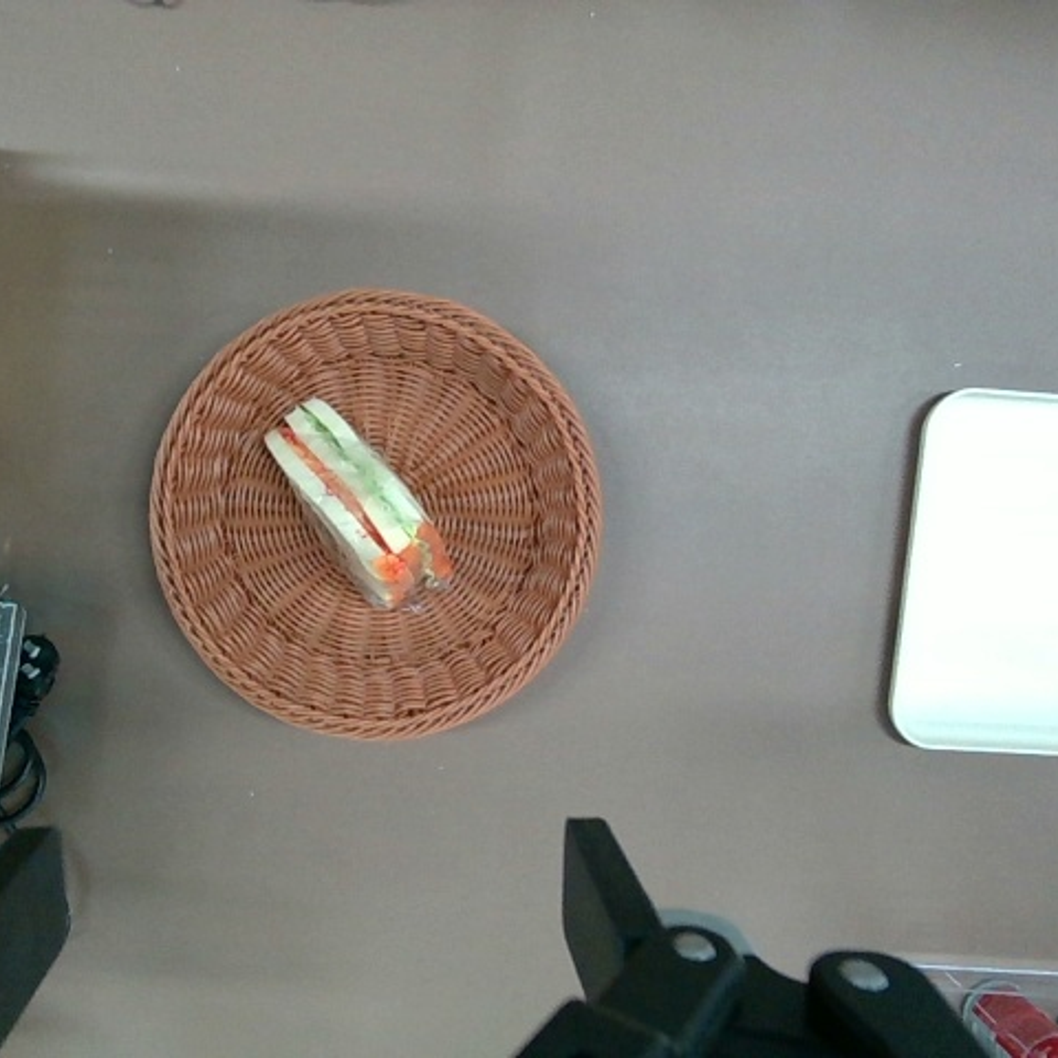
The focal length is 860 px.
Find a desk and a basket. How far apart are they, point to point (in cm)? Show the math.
Desk: pixel (721, 243), depth ~ 59.8 cm
Basket: pixel (512, 640), depth ~ 58.3 cm
Offset across the image ~ 31.4 cm
Depth offset = 59.8 - 58.3 = 1.5 cm
Straight-line distance = sqrt(offset across the image**2 + depth offset**2) = sqrt(31.4**2 + 1.5**2) = 31.4 cm
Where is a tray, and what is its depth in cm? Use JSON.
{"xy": [1019, 662], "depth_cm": 63.0}
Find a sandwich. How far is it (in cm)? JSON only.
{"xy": [362, 508], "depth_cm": 49.9}
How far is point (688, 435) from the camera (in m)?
0.61
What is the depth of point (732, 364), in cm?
60.6
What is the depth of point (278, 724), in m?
0.62
